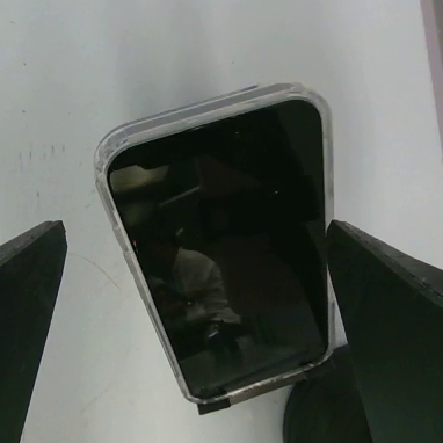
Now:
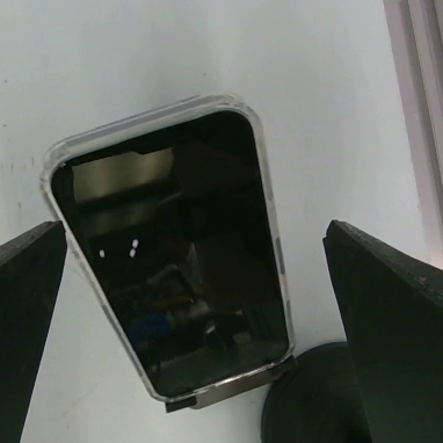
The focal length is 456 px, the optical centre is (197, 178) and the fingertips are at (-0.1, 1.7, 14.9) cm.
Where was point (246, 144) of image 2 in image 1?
[310, 136]
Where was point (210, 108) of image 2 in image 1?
[279, 97]
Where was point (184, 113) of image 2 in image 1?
[251, 102]
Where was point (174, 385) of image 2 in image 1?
[201, 386]
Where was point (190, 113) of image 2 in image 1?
[257, 102]
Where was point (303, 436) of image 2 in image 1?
[327, 439]
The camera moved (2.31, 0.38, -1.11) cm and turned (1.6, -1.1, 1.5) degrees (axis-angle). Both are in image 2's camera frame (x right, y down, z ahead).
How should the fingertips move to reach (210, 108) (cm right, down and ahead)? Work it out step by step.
Match in image 1: (279, 97)
Lens distortion: small
With the camera's turn undone = (279, 97) rotated by (-1.6, 1.1, -1.5) degrees = (286, 108)
Shift in x = 286 - 210 = 76 px
Pixels from centre = 286 - 197 = 89 px
Depth = (focal length × move right - pixels from centre × move ahead) / shift = (456 × 2.31 - 89 × (-1.11)) / 76 = (1053.36 - (-98.79)) / 76 = 1152.15 / 76 = 15.2 cm
Right of the camera = (x - centre x) × depth / focal length = (210 - 197) × 15.2 / 456 = 0.4 cm
Down from the camera = (y - centre y) × depth / focal length = (108 - 178) × 15.2 / 456 = -2.3 cm
From the fingertips = (right, down, depth) - fingertips = (0.4, -2.3, 15.2) - (-0.1, 1.7, 14.9) = (0.5, -4.0, 0.3) cm
If I closed now, would that point be between the fingertips? no
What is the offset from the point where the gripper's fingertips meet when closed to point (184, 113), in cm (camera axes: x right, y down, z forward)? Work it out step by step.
Match in image 1: (251, 102)
Lens distortion: small
With the camera's turn undone = (251, 102) rotated by (-1.6, 1.1, -1.5) degrees = (258, 113)
Shift in x = 258 - 184 = 74 px
Pixels from centre = 258 - 197 = 61 px
Depth = (focal length × move right - pixels from centre × move ahead) / shift = (456 × 2.31 - 61 × (-1.11)) / 74 = (1053.36 - (-67.71)) / 74 = 1121.07 / 74 = 15.1 cm
Right of the camera = (x - centre x) × depth / focal length = (184 - 197) × 15.1 / 456 = -0.4 cm
Down from the camera = (y - centre y) × depth / focal length = (113 - 178) × 15.1 / 456 = -2.2 cm
From the fingertips = (right, down, depth) - fingertips = (-0.4, -2.2, 15.1) - (-0.1, 1.7, 14.9) = (-0.3, -3.9, 0.2) cm
If I closed now, would that point be between the fingertips? no
